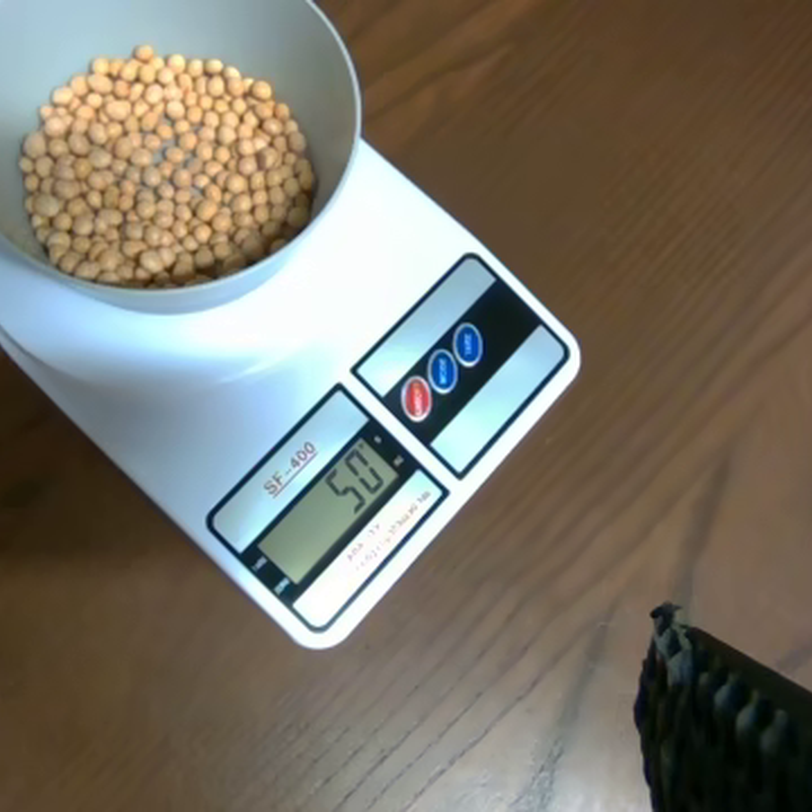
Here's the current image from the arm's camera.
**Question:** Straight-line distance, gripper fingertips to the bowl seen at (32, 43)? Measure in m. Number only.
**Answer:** 0.218

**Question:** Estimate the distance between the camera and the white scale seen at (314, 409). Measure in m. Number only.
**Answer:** 0.257

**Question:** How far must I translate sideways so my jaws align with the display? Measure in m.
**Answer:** 0.015 right

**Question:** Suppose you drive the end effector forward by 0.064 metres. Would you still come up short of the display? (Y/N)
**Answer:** Y.

